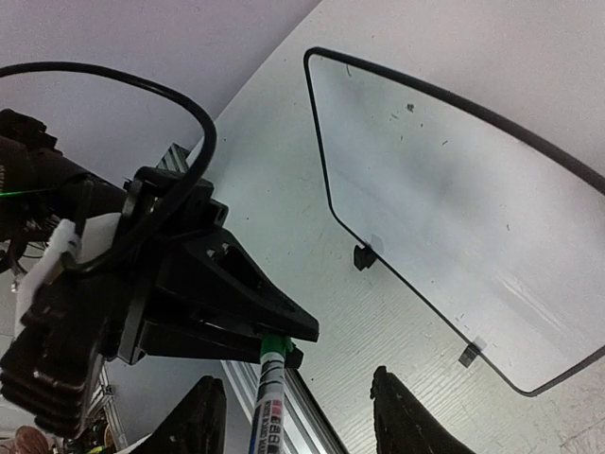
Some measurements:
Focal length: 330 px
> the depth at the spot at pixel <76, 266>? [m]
Approximately 0.084 m.
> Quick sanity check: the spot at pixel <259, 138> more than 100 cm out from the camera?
nope
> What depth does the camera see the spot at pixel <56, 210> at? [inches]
I'd estimate 5.7 in.
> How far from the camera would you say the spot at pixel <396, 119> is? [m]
Depth: 0.194 m.
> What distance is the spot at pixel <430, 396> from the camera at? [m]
0.285 m or so.
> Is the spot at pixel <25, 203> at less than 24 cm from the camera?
yep
